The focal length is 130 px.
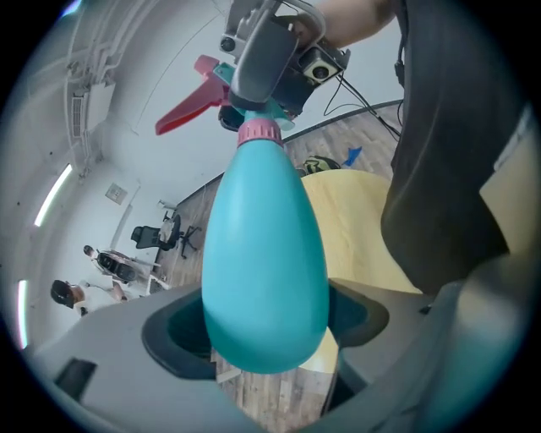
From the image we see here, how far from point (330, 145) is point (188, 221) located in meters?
3.51

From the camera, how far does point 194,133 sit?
2.02m

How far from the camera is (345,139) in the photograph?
1.52 metres

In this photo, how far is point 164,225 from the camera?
2.07m

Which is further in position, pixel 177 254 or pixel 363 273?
pixel 177 254

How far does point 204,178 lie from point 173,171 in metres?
0.89

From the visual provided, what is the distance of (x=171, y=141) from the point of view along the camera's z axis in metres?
2.09

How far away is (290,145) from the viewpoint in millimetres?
2135

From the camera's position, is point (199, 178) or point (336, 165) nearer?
point (336, 165)

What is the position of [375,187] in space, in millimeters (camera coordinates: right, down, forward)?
(324, -83, 326)

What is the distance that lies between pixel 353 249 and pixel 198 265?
2300 mm

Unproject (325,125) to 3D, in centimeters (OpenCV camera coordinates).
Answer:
(97.9, -158.7, 191.1)

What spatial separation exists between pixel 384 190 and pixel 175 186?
446.3cm

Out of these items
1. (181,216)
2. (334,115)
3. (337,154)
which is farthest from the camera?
(181,216)

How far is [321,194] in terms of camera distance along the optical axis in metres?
0.42

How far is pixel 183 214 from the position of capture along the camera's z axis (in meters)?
3.43

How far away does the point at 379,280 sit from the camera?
0.23 metres
